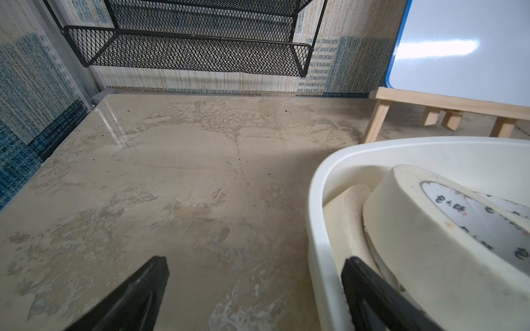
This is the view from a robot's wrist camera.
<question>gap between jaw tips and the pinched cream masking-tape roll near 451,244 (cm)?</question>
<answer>About 9.2 centimetres.</answer>
